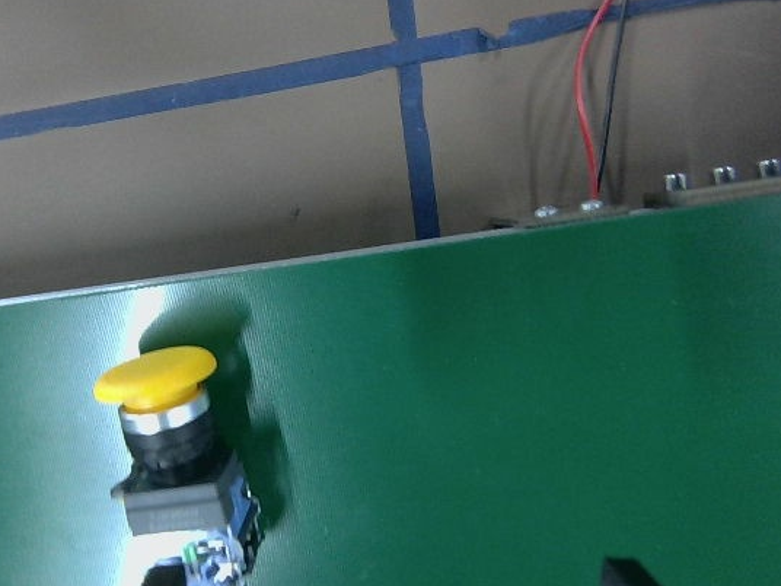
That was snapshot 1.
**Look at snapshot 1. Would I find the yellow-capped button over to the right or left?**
left

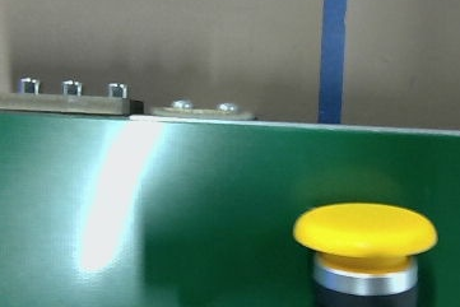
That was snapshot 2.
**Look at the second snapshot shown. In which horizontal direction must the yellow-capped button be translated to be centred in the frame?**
left

